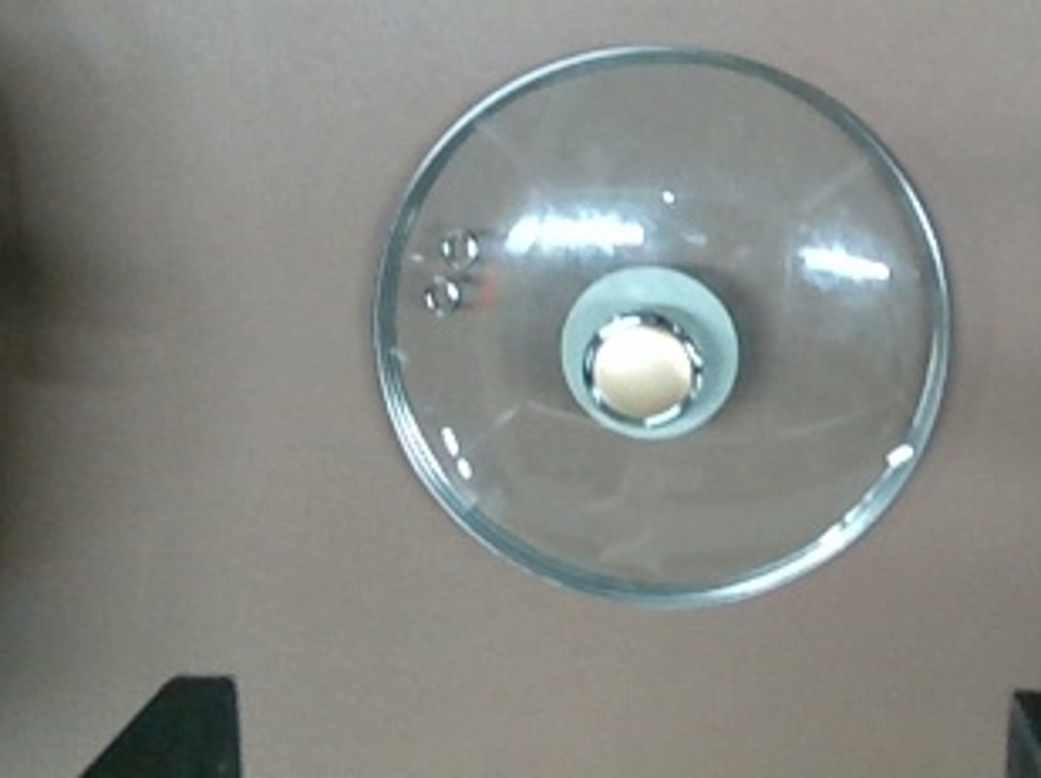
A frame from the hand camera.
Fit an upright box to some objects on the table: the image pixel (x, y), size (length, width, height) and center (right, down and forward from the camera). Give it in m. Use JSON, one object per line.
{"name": "clear glass lid", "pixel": [655, 325], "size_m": [0.234, 0.232, 0.062], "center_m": [0.055, -0.014, 0.521]}

